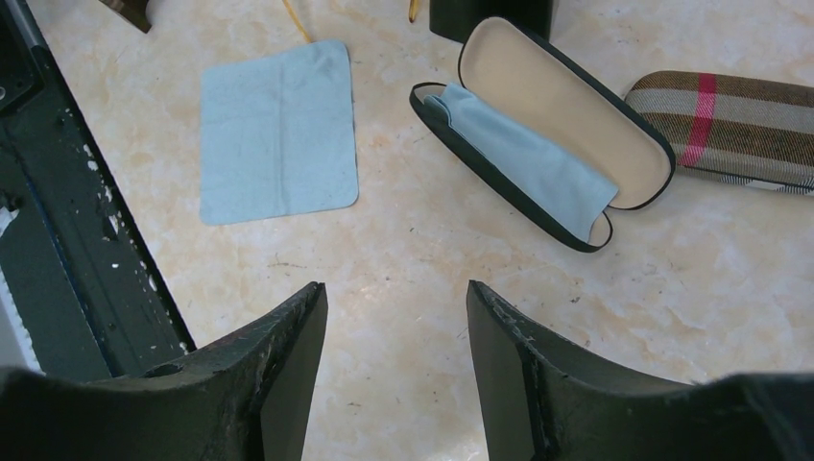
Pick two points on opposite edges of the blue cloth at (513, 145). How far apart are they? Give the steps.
Physical span ~ 13.7 cm
Edges: (444, 90), (599, 214)
Apparent span = sqrt((599 - 444)**2 + (214 - 90)**2) = 198 px
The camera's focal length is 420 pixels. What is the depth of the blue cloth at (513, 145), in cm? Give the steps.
Depth = focal length * physical span / apparent span = 420 * 13.7 / 198 = 29.1 cm
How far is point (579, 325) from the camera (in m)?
0.278
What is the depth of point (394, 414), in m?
0.290
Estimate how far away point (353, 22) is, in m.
0.341
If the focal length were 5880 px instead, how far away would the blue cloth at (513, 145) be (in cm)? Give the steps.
Depth = focal length * physical span / apparent span = 5880 * 13.7 / 198 = 406.8 cm
